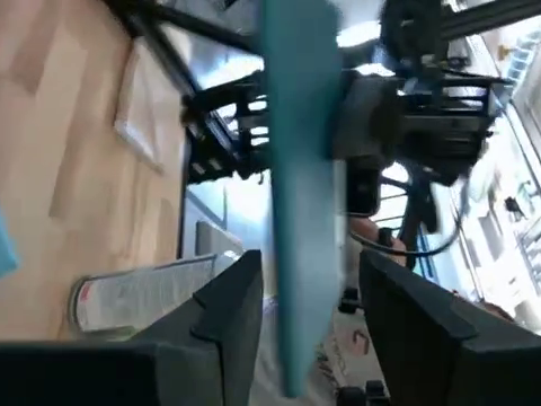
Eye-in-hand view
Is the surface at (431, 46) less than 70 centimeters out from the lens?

yes

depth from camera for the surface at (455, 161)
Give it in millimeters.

255 millimeters

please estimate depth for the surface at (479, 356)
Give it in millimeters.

52 millimeters

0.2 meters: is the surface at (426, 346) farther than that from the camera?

no

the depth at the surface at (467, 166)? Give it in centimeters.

25.3 centimeters

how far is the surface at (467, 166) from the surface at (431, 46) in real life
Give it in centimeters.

12.3 centimeters

